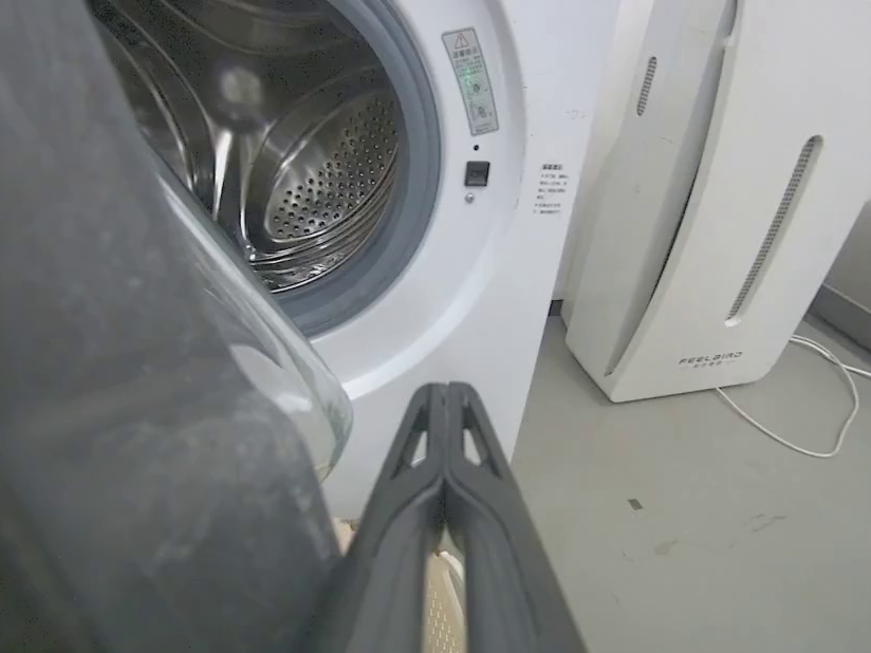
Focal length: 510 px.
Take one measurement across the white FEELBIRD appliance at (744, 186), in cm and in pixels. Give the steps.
True size ≈ 41.1 cm
Opposite edges: (618, 141), (851, 226)
Size in pixels = √((851 − 618)² + (226 − 141)²) = 248 px
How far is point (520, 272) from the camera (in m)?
0.516
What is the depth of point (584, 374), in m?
1.061
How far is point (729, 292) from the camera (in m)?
0.850
